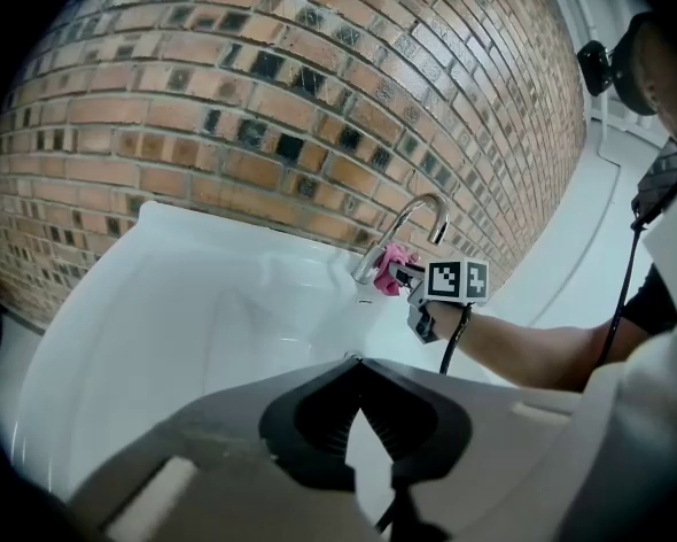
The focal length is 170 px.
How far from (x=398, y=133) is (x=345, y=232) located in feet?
0.843

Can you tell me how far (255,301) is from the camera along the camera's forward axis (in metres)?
0.289

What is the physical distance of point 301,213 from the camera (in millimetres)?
362

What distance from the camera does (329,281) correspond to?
39.3cm

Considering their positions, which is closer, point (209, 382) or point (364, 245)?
point (209, 382)

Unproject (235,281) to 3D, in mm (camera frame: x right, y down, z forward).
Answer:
(-184, 20, 288)

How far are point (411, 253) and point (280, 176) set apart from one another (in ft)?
1.432

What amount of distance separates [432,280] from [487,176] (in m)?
0.498

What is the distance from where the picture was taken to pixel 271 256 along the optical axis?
1.173ft

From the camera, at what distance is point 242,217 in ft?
1.089

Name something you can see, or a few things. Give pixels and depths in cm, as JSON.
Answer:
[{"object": "cloth", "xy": [387, 284], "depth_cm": 38.3}, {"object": "faucet", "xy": [443, 215], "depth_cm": 23.6}]

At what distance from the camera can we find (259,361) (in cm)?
23.8

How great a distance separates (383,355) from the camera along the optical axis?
0.348 metres

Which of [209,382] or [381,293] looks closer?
[209,382]

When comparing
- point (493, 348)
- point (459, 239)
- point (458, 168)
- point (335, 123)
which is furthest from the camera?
point (459, 239)

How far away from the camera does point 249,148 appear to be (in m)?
0.256

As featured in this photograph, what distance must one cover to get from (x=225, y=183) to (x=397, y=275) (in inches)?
15.04

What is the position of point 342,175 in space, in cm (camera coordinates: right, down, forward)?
(0.6, -19.9, 33.2)
